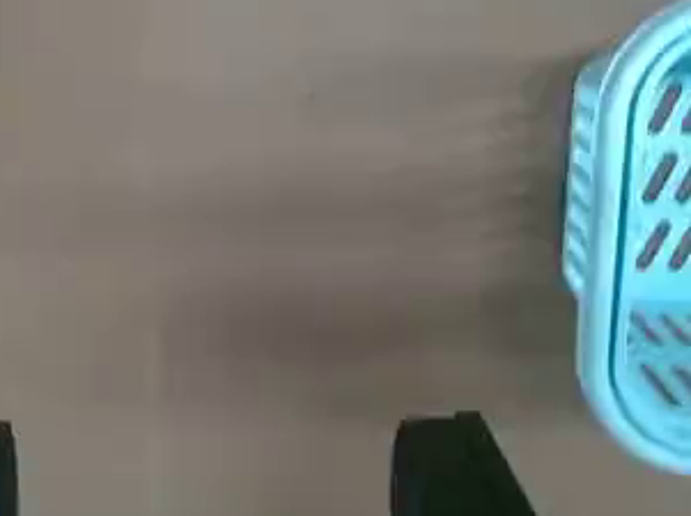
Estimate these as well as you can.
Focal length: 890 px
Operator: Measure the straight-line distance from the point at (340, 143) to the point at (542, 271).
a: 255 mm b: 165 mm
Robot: b
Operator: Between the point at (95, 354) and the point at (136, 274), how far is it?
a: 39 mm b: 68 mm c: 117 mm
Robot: b
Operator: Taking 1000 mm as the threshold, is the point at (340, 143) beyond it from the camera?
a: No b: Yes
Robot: a
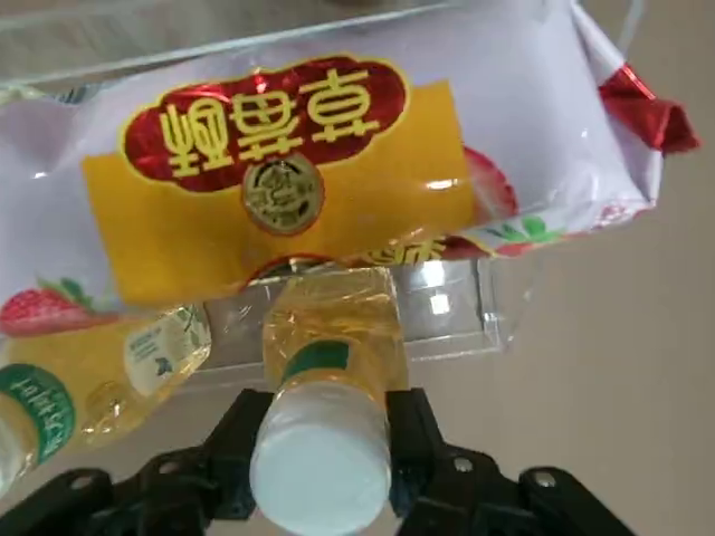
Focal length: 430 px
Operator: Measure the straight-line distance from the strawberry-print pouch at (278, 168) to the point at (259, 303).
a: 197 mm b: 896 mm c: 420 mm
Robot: a
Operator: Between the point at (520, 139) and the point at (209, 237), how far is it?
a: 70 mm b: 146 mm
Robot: a
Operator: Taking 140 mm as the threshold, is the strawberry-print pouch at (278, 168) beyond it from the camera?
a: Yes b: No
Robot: b
